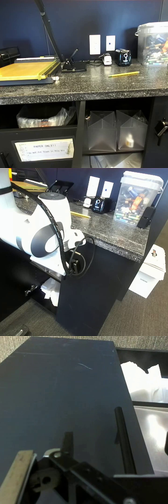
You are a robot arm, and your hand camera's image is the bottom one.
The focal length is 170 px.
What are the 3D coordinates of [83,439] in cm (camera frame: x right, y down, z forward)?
(0.0, 2.6, 22.5)

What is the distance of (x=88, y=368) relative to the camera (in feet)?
1.35

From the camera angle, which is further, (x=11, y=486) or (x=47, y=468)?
(x=47, y=468)

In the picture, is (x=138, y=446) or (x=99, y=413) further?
(x=99, y=413)

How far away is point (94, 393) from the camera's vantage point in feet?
1.04

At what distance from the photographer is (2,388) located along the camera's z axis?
326 mm

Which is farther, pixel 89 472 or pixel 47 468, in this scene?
pixel 47 468

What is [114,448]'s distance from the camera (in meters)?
0.21

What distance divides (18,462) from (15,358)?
0.42 m

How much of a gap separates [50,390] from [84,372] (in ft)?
0.35

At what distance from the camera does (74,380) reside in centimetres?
35.9

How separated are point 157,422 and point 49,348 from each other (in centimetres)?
38.8

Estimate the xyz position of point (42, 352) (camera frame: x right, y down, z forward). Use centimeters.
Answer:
(-11.9, -19.3, 49.4)

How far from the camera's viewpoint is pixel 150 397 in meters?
0.63

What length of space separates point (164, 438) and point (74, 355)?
32.7cm

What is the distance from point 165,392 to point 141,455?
1.701 feet

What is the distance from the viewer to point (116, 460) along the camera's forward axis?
0.20m

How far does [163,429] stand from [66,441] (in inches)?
10.02

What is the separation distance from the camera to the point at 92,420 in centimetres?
25.8

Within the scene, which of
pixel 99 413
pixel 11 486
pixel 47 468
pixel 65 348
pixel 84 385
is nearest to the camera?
pixel 11 486

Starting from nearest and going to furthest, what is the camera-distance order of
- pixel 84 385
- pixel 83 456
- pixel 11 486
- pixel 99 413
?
pixel 11 486 < pixel 83 456 < pixel 99 413 < pixel 84 385

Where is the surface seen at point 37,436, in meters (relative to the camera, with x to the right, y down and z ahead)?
(-0.061, 0.022, 0.227)

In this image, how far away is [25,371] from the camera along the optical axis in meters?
0.39
